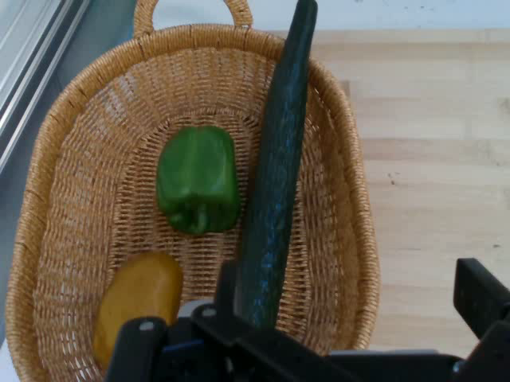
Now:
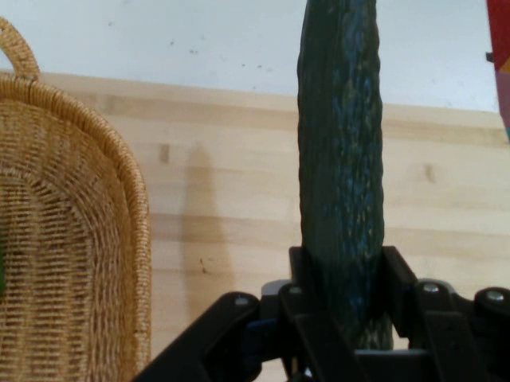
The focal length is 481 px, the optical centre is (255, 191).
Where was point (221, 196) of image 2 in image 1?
[401, 121]
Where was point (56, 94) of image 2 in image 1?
[268, 37]
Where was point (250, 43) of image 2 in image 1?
out of view
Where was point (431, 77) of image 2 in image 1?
out of view
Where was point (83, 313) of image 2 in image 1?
[298, 214]
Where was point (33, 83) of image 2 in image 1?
[248, 31]
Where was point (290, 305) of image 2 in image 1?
on the gripper
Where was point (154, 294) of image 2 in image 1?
hidden
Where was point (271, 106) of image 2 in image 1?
[438, 40]
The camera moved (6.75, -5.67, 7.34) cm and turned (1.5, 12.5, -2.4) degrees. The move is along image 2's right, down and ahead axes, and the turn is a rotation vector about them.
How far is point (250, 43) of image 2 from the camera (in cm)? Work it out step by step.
Same point in image 1: out of view, so can't triangulate
Depth: about 51.9 cm
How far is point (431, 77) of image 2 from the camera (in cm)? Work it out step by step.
Same point in image 1: out of view, so can't triangulate
Depth: about 52.4 cm
